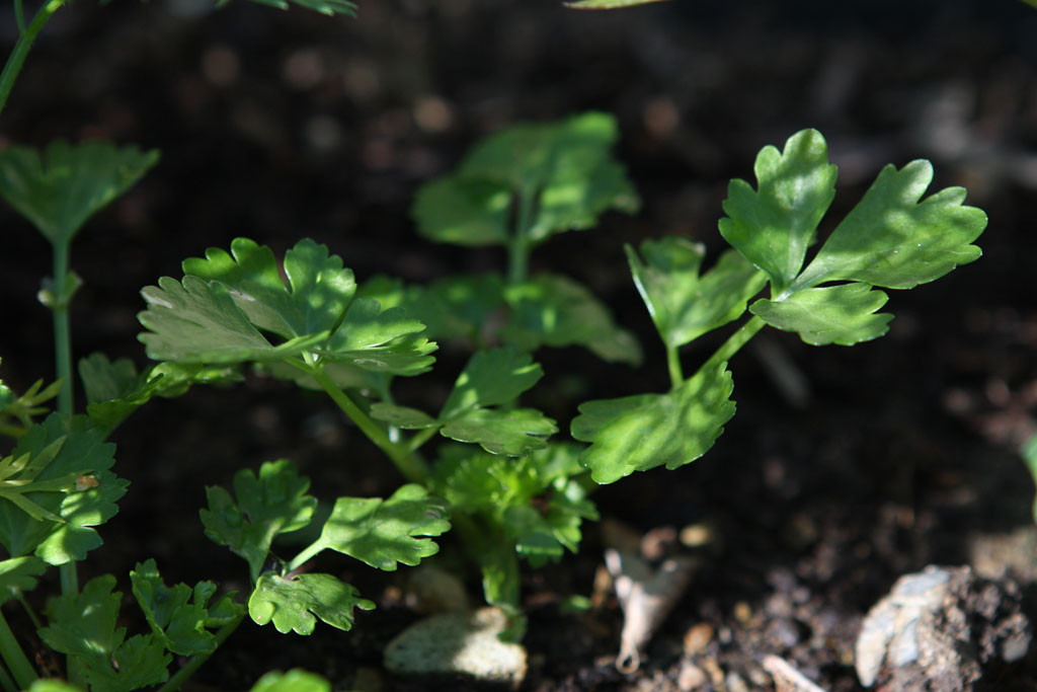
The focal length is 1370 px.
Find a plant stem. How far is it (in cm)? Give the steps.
Pixel: (373, 430)
Edges: (289, 361), (426, 481)
Span in the image = √((426 − 289)² + (481 − 361)²) = 182 px
Actual span ≈ 2.6 cm
Depth = focal length × actual span / span in the image = 1370 × 2.6 / 182 = 19.6 cm
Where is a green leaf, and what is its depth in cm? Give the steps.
Pixel: (532, 178)
Edges: (414, 216), (613, 160)
Span in the image = √((613 − 414)² + (216 − 160)²) = 207 px
Actual span ≈ 3.8 cm
Depth = focal length × actual span / span in the image = 1370 × 3.8 / 207 = 25.1 cm
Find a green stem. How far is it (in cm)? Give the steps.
Pixel: (61, 329)
Edges: (59, 242), (66, 414)
Span in the image = √((66 − 59)² + (414 − 242)²) = 172 px
Actual span ≈ 2.6 cm
Depth = focal length × actual span / span in the image = 1370 × 2.6 / 172 = 20.7 cm
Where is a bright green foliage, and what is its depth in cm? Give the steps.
Pixel: (277, 310)
Edges: (145, 298), (433, 343)
Span in the image = √((433 − 145)² + (343 − 298)²) = 291 px
Actual span ≈ 4.0 cm
Depth = focal length × actual span / span in the image = 1370 × 4.0 / 291 = 18.8 cm
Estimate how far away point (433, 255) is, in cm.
28.8
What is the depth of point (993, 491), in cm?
24.3
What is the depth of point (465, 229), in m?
0.247
